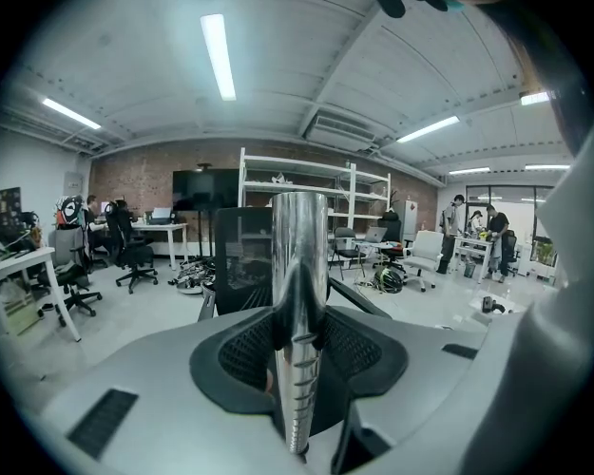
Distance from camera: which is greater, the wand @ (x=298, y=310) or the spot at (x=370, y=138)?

the spot at (x=370, y=138)

